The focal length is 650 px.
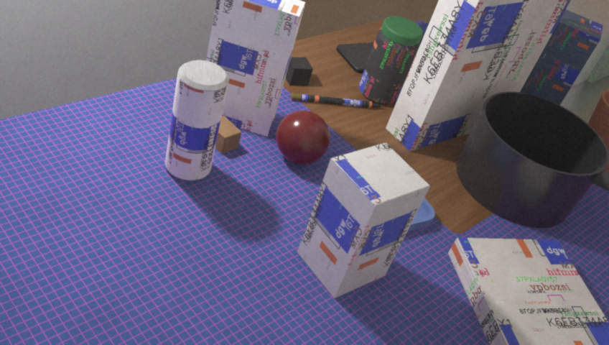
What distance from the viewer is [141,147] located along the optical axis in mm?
766

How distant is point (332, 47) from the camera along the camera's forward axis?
3.466 feet

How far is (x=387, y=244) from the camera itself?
25.79 inches

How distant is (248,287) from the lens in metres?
0.650

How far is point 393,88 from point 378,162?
33.7 cm

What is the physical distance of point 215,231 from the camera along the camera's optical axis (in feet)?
2.282

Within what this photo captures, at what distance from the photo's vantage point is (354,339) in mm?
635

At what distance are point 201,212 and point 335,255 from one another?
0.162 meters

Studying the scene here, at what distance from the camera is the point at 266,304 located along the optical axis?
64.1cm

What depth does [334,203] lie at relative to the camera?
628mm

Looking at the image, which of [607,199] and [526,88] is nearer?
[607,199]

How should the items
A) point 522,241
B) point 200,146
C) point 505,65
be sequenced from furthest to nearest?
point 505,65 > point 522,241 > point 200,146

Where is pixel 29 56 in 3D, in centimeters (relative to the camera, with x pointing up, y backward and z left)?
(20.0, -111.7, 47.4)

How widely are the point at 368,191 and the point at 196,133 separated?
21.0 centimetres

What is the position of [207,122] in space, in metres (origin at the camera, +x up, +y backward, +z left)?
(0.053, -0.688, 0.102)

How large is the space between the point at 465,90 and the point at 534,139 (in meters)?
0.148

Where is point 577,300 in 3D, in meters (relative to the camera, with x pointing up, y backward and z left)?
(-0.140, -0.715, -0.300)

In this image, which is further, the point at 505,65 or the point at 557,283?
the point at 505,65

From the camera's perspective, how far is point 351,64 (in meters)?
1.020

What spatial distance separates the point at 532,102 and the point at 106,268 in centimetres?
61.1

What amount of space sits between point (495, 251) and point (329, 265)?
0.687 ft

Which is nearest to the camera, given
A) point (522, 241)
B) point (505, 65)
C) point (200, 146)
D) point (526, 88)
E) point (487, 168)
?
point (200, 146)

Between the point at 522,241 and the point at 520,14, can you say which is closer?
the point at 522,241
